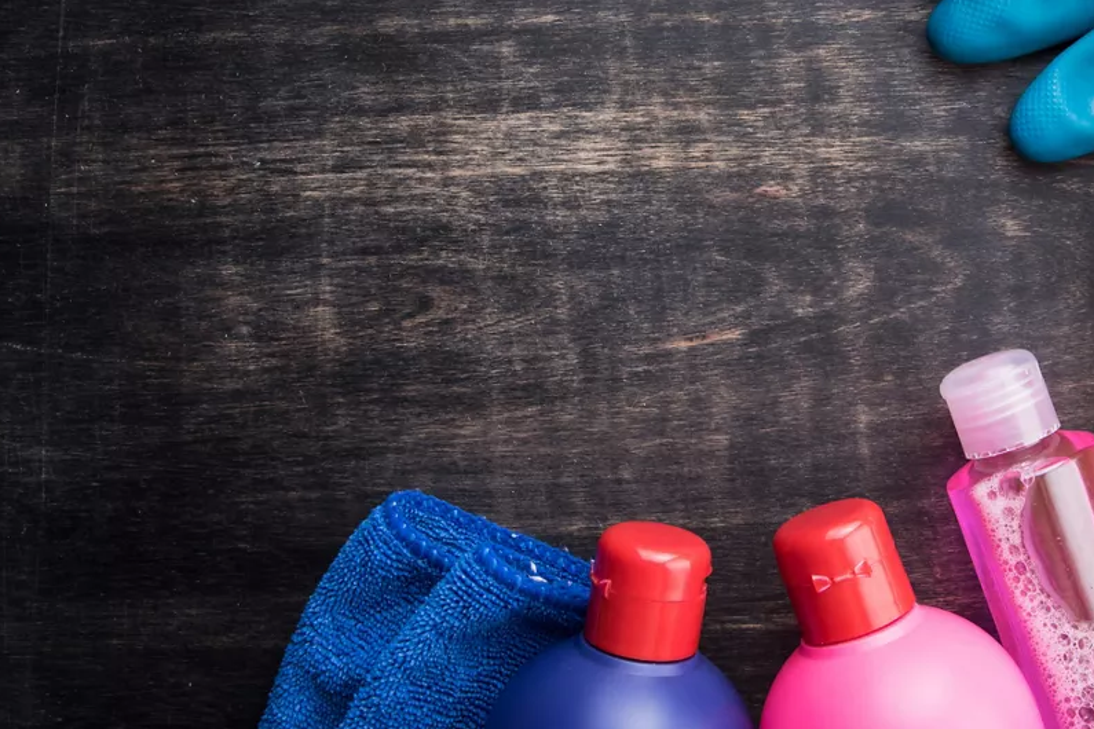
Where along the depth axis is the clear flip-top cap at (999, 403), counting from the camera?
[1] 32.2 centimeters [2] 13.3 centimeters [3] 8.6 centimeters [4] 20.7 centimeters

1

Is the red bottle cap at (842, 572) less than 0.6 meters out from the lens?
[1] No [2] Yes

2

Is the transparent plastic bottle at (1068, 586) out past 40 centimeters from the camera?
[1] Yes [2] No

2

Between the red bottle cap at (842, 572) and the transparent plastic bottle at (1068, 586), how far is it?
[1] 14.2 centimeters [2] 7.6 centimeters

2

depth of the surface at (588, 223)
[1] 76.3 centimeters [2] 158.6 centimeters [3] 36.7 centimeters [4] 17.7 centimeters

3

